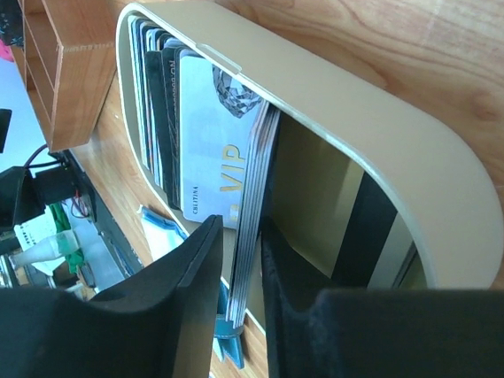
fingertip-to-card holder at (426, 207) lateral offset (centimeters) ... 4.4 to the right
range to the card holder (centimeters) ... 8.5
